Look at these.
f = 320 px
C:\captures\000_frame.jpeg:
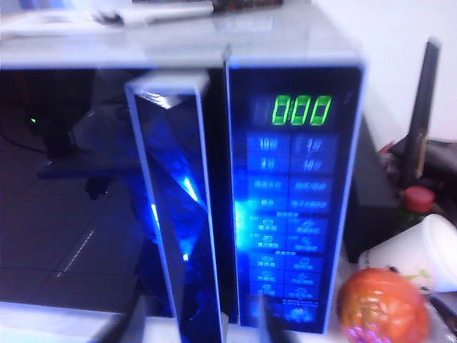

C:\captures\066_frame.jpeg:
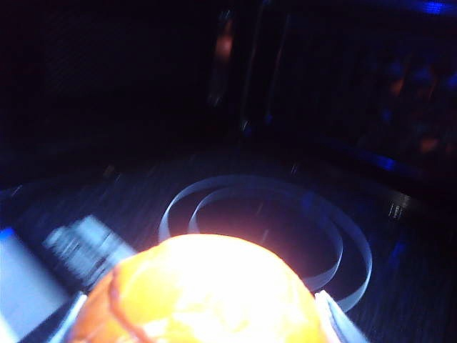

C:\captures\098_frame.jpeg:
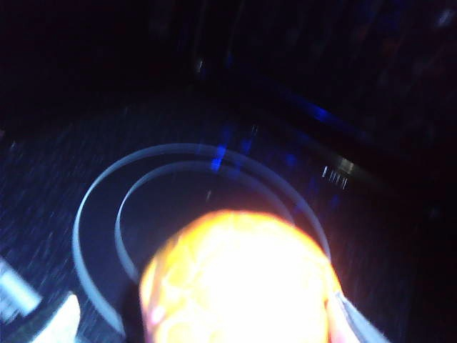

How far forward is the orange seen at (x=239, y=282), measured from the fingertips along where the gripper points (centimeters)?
0.5 centimetres
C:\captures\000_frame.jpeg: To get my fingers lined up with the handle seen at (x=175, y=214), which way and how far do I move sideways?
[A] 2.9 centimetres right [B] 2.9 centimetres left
B
